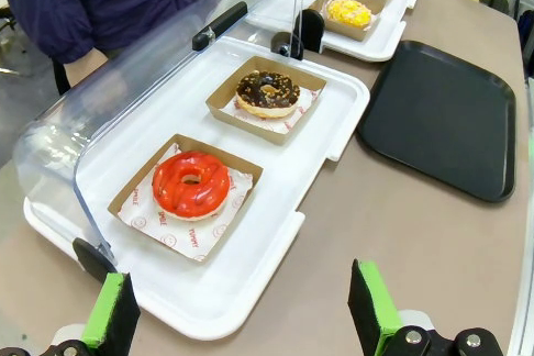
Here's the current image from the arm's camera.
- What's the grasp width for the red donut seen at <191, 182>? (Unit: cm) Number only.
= 8.8
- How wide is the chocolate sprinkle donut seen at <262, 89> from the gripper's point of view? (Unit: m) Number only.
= 0.092
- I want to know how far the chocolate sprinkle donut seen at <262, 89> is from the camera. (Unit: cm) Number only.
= 57.8
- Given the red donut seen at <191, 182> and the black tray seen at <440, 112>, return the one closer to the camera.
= red donut
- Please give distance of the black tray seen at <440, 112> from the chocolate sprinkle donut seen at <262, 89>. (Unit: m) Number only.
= 0.305
